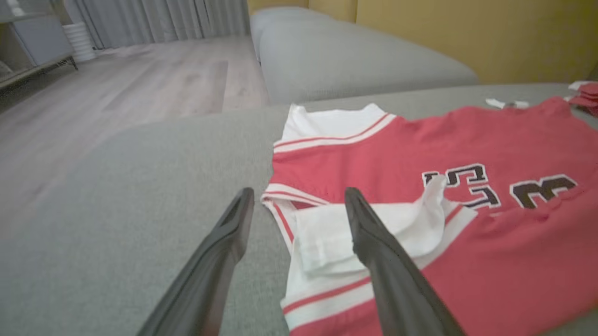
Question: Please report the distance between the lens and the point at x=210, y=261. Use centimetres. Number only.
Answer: 7.0

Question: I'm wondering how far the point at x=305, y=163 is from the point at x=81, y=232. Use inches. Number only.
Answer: 8.5

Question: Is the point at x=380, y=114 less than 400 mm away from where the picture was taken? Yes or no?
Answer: Yes

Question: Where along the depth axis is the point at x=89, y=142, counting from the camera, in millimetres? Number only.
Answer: 1039

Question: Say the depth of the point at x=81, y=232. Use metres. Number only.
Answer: 0.197

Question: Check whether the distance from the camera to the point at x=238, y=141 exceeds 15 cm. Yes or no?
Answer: Yes

